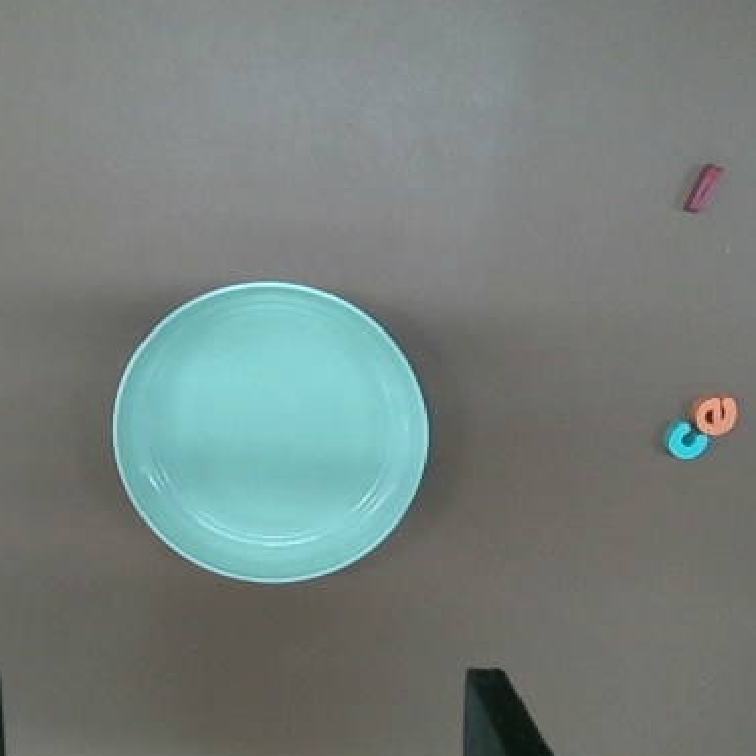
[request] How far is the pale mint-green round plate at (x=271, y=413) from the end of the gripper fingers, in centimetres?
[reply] 34.8 centimetres.
